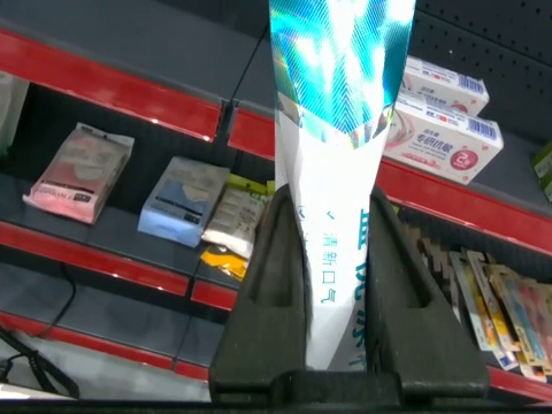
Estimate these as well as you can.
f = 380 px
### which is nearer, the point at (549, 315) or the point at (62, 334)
The point at (549, 315)

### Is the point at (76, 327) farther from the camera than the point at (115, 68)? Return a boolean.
True

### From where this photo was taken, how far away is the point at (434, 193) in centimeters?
41.7cm

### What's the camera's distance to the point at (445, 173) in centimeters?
40.8cm

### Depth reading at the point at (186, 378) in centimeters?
111.6cm

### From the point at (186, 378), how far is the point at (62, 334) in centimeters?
36.1cm

